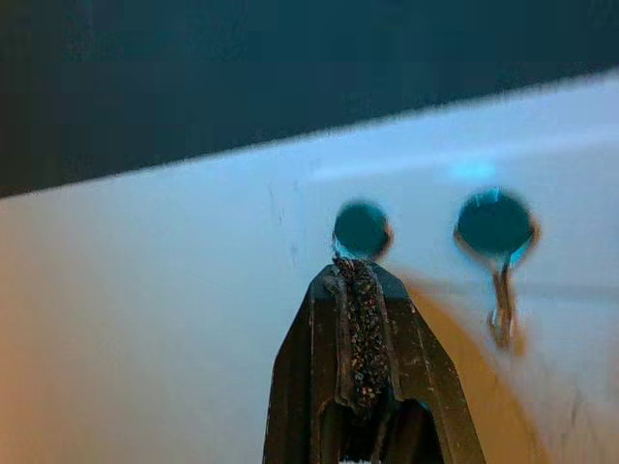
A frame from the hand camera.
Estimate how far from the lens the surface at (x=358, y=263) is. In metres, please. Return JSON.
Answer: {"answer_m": 0.100}
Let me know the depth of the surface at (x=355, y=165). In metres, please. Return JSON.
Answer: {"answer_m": 0.129}
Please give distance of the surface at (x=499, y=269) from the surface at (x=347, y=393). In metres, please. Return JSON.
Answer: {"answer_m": 0.059}
